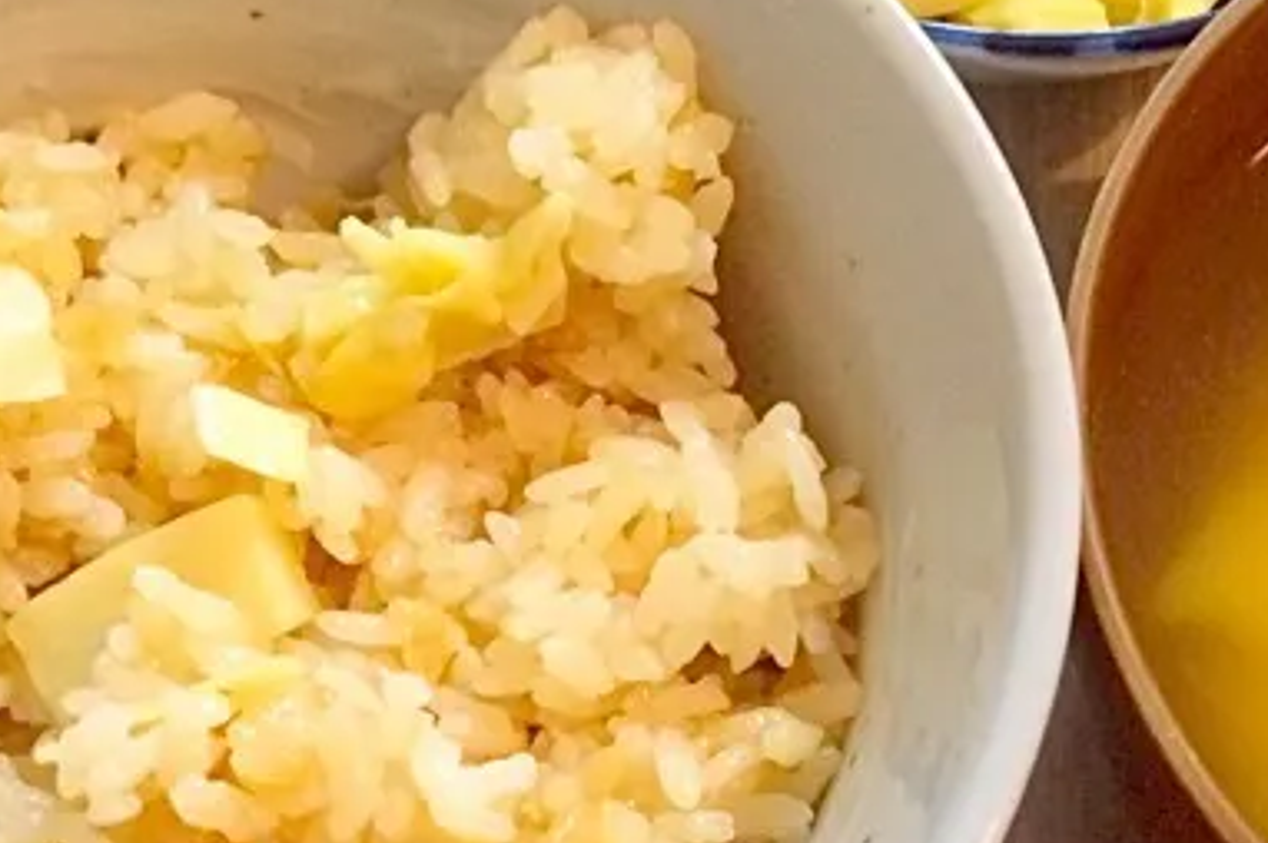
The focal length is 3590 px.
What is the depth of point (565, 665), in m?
0.254
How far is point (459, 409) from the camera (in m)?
0.274
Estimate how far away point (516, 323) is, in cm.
26.8
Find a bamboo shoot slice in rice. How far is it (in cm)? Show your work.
Location: (180, 552)
Endpoints: (14, 645), (297, 542)
Size in pixels = √((297 − 14)² + (645 − 542)²) = 301 px
Real size ≈ 2.2 cm
Depth = focal length × real size ÷ size in pixels = 3590 × 2.2 ÷ 301 = 26.2 cm
